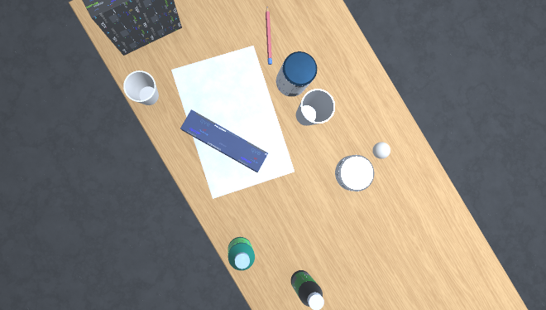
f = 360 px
<question>camera distance: the cup near (141,88) less than the box near (132,5)? True or false?</question>
<answer>false</answer>
<question>distance from the surface at (282,72) to the cup near (141,88)? A rough figure will do. Say it as you would aloud.</question>
<answer>three hundred twenty-eight millimetres</answer>
<question>Can you tell how far the can near (296,74) is from the camera? A rough figure will do. Say it as you would aloud.</question>
<answer>seven hundred fifty-five millimetres</answer>
<question>Please tell me the depth of the pencil near (268,36) as seen from the camera. A rough figure will do. Say it as you would aloud.</question>
<answer>eight hundred fifty-six millimetres</answer>
<question>The surface at (260,35) and the surface at (45,89): which is further from the camera?</question>
<answer>the surface at (45,89)</answer>
<question>I'd like to know which is nearer the camera: the surface at (171,27) or the surface at (129,177).</question>
<answer>the surface at (171,27)</answer>
<question>What's the distance between the box near (132,5) and the can near (296,74)? A rough figure will do. Say it as you would aloud.</question>
<answer>three hundred forty-three millimetres</answer>
<question>depth of the surface at (63,130)
A rough figure will do. Say it as you would aloud.</question>
<answer>one thousand four hundred two millimetres</answer>
